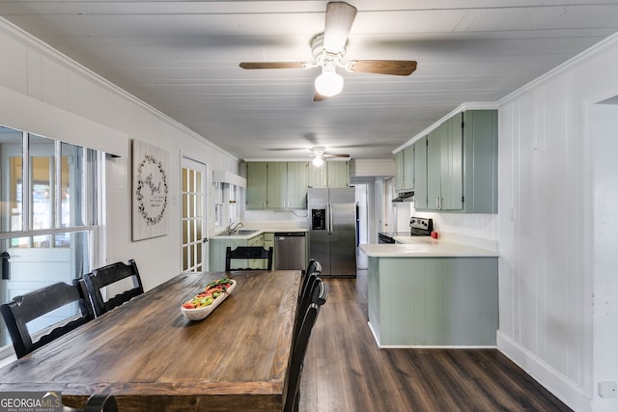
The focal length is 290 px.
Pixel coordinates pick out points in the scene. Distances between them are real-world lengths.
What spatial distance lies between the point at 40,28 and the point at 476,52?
94.7 inches

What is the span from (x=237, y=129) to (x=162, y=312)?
97.7 inches

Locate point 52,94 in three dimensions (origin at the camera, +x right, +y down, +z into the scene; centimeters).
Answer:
(-151, -66, 171)

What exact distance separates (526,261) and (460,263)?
52cm

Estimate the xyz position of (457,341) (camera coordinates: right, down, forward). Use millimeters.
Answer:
(1391, 1269, 2727)

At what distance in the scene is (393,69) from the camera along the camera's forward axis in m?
1.58

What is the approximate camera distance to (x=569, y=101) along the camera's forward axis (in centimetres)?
194

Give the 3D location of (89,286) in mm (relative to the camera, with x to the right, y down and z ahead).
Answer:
(-1239, 452, 1638)

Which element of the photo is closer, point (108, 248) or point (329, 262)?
point (108, 248)

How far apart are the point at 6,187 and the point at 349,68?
1916 millimetres

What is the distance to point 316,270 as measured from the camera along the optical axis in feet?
6.04

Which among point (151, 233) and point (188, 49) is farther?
point (151, 233)

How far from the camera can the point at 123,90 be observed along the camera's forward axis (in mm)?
2277

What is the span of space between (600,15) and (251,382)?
7.31ft

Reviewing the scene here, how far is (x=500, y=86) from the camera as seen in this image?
2.29m

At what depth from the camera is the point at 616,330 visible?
1758mm

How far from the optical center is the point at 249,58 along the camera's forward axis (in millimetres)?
1810

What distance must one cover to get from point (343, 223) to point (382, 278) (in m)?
2.67

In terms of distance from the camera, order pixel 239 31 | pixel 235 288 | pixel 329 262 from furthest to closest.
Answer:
pixel 329 262 → pixel 235 288 → pixel 239 31

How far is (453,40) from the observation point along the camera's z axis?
1.61 m

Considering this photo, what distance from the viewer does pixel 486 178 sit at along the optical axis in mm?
2719

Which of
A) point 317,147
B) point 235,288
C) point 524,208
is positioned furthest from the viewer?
point 317,147

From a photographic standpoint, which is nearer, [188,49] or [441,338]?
[188,49]
